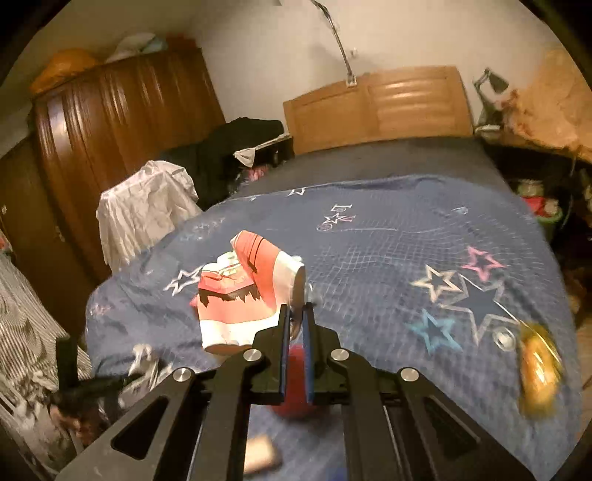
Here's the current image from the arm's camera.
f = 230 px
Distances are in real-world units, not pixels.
The distance of pixel (446, 240) from pixel (255, 194) is about 1030 mm.
The estimated depth of pixel (269, 69) from the camera is 1592 mm.
The vector from pixel (285, 144) to pixel (198, 275) has a length of 1608 mm.
Seen from the camera, pixel (255, 194) lies at a depth of 1211 mm.
